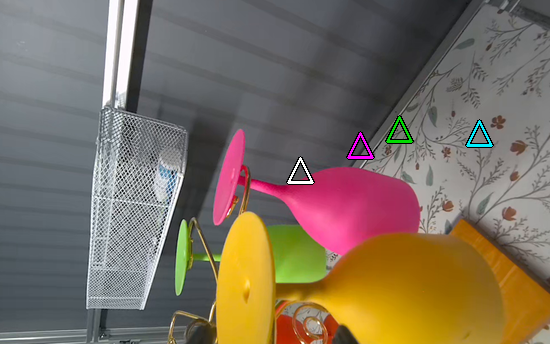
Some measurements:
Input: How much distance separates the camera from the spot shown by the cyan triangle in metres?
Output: 0.383 m from the camera.
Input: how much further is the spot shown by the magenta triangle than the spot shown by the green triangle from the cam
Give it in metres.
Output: 0.096 m behind.
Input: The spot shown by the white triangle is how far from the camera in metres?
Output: Approximately 0.611 m.
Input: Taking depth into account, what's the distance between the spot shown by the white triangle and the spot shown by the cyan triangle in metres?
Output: Roughly 0.320 m in a straight line.
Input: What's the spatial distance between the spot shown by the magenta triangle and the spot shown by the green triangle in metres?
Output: 0.106 m
